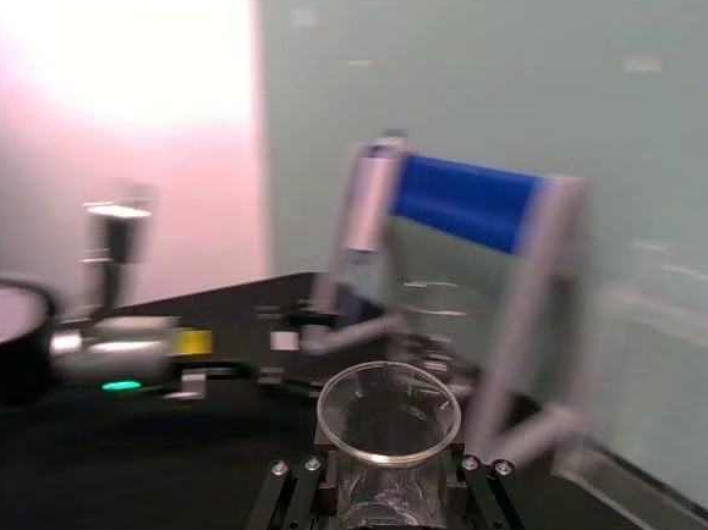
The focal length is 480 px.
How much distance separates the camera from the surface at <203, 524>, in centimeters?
Approx. 38.3 centimeters
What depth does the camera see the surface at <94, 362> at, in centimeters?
Approx. 36.6 centimeters
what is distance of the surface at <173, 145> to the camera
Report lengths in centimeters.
Approx. 98.8 centimeters
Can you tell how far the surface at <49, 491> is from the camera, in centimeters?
Approx. 41.5 centimeters
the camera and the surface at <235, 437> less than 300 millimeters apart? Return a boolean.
False
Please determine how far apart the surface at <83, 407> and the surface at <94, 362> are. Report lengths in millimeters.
Approx. 204 millimeters
